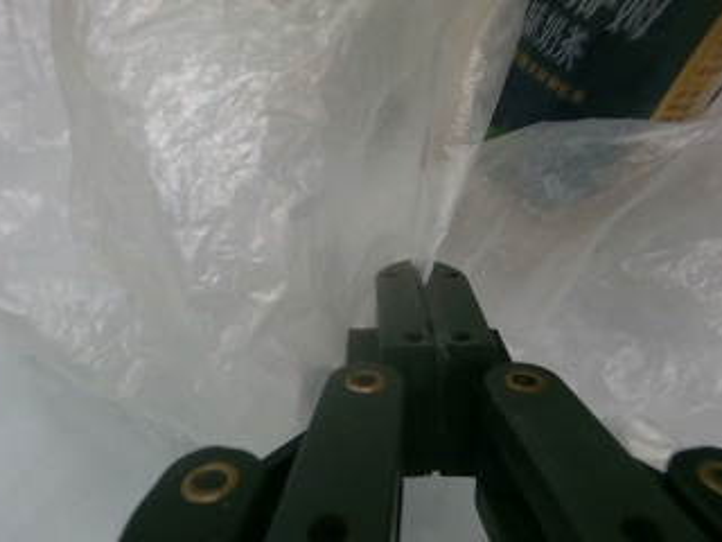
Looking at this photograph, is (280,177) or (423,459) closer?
(423,459)

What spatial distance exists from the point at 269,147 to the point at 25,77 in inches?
3.45

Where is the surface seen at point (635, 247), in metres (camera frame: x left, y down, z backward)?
(-0.092, -0.008, -0.161)

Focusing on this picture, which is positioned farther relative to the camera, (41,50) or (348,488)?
(41,50)

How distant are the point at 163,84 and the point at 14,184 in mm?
58

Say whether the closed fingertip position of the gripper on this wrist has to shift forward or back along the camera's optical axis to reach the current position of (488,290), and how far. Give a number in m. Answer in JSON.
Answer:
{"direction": "forward", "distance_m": 0.034}

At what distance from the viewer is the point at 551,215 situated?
6.23 inches

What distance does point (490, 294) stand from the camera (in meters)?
0.146

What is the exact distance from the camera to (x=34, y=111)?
0.165 metres

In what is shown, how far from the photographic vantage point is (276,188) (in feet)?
0.521

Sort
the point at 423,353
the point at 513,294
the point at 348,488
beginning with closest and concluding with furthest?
the point at 348,488, the point at 423,353, the point at 513,294

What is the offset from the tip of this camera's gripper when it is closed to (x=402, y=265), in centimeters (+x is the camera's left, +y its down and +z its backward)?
(0.2, -0.9, -0.6)

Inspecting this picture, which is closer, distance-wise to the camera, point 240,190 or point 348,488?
point 348,488

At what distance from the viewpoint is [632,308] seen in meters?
0.152

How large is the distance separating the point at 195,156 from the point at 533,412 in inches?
5.45

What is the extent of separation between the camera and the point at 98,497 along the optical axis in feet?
0.369

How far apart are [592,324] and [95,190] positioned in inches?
6.28

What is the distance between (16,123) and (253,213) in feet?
0.283

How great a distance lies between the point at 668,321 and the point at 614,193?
44 millimetres

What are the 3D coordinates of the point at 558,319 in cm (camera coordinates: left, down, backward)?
(-6.0, 1.5, -14.7)

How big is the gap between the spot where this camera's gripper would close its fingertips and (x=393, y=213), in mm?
35

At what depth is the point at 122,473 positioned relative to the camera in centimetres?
11.6

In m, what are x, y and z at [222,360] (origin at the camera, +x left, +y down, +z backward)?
(0.036, 0.023, -0.128)

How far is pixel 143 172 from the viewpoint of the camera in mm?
160

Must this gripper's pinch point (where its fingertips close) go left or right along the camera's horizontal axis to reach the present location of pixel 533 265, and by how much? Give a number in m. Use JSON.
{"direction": "right", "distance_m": 0.042}

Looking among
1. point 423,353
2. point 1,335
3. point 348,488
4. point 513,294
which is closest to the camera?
point 348,488

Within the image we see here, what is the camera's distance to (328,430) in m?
0.061
